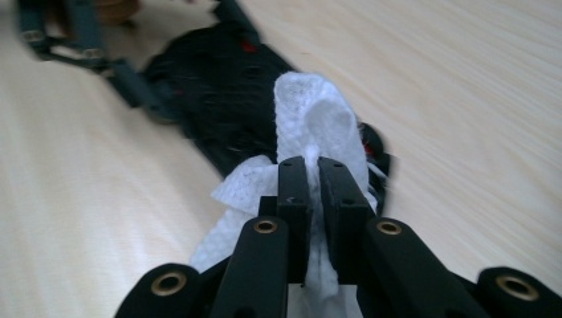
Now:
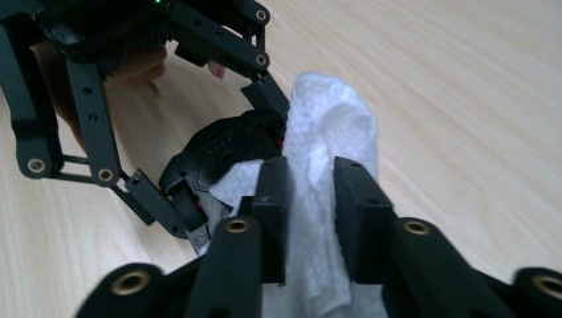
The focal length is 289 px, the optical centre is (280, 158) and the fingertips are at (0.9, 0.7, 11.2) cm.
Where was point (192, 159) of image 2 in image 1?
[171, 57]
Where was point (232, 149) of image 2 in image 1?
[205, 49]
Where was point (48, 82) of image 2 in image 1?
out of view
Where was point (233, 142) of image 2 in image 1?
[206, 44]
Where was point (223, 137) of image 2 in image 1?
[196, 41]
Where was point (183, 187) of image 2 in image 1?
[164, 78]
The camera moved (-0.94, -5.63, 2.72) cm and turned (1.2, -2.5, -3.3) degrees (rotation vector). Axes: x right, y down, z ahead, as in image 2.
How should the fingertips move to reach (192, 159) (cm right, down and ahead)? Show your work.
In image 1: (171, 57)
Lens distortion: small
With the camera's turn undone = (171, 57) rotated by (-1.2, 2.5, 3.3) degrees = (192, 60)
Parallax in y = 60 - 159 = -99 px
Pixels from centre = 60 - 158 = -98 px
Depth = (focal length · move down - pixels from centre · move ahead) / parallax = (289 · (-5.63) - (-98) · 2.72) / (-99) = (-1627.07 - (-266.56)) / (-99) = -1360.51 / (-99) = 13.7 cm
Right of the camera = (x - centre x) · depth / focal length = (192 - 280) · 13.7 / 289 = -4.2 cm
Down from the camera = (y - centre y) · depth / focal length = (159 - 158) · 13.7 / 289 = 0.0 cm
Offset = (right, down, depth) - fingertips = (-4.2, 0.0, 13.7) - (0.9, 0.7, 11.2) = (-5.1, -0.7, 2.5) cm
Is that point where the fingertips would close? no
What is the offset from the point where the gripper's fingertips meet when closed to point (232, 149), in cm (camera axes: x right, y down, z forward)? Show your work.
In image 1: (205, 49)
Lens distortion: small
With the camera's turn undone = (205, 49) rotated by (-1.2, 2.5, 3.3) degrees = (225, 53)
Parallax in y = 53 - 149 = -96 px
Pixels from centre = 53 - 158 = -105 px
Depth = (focal length · move down - pixels from centre · move ahead) / parallax = (289 · (-5.63) - (-105) · 2.72) / (-96) = (-1627.07 - (-285.6)) / (-96) = -1341.47 / (-96) = 14.0 cm
Right of the camera = (x - centre x) · depth / focal length = (232 - 280) · 14.0 / 289 = -2.3 cm
Down from the camera = (y - centre y) · depth / focal length = (149 - 158) · 14.0 / 289 = -0.4 cm
Offset = (right, down, depth) - fingertips = (-2.3, -0.4, 14.0) - (0.9, 0.7, 11.2) = (-3.2, -1.1, 2.8) cm
Is that point where the fingertips would close? no
